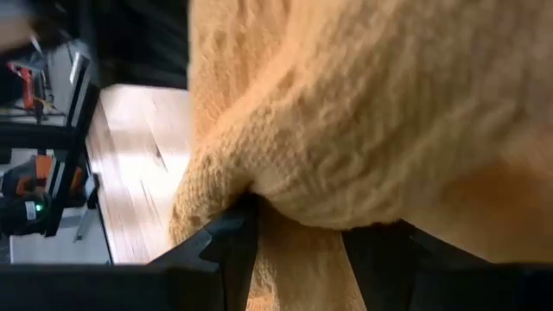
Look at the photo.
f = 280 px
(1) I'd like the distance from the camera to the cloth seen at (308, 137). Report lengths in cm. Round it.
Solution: 8 cm
